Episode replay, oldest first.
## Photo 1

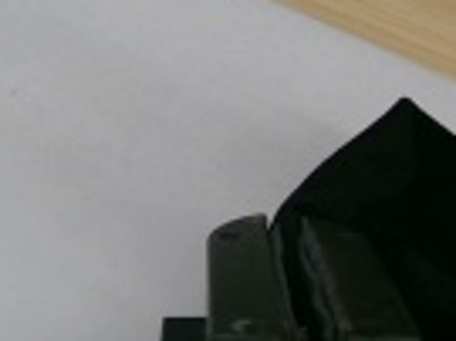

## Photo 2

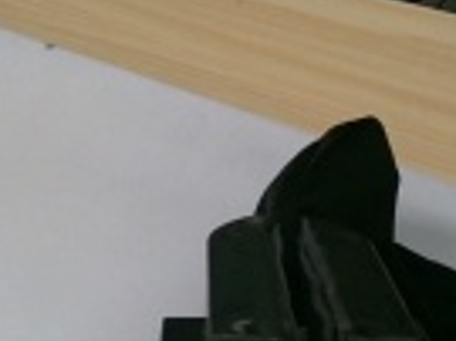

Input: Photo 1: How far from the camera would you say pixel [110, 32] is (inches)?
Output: 7.6 in
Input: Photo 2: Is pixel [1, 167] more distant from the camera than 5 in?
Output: yes
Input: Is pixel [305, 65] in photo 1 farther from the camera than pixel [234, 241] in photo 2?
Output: yes
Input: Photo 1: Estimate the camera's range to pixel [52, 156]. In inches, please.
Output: 6.6 in
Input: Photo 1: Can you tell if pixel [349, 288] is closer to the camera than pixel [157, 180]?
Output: yes
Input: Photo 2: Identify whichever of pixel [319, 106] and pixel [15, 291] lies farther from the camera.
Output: pixel [319, 106]
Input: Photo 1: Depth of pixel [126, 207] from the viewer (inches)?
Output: 6.3 in
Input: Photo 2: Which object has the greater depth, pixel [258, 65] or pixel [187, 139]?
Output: pixel [258, 65]
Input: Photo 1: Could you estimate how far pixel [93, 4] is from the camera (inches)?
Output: 7.8 in
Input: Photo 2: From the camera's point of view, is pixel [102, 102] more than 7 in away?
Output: yes
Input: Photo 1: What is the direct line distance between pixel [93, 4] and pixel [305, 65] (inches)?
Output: 2.4 in
